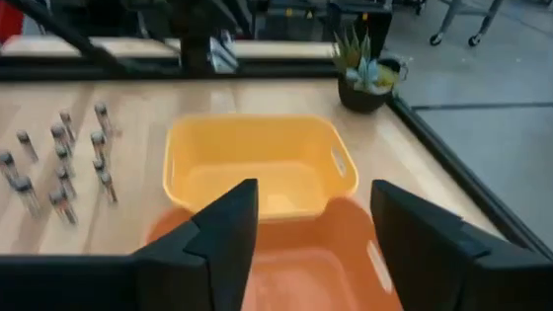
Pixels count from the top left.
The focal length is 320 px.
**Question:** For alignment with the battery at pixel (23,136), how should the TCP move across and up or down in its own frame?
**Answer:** left by 31.9 cm and down by 7.6 cm

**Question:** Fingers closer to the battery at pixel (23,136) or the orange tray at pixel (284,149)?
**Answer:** orange tray

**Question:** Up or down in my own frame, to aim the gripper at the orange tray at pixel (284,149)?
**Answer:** down

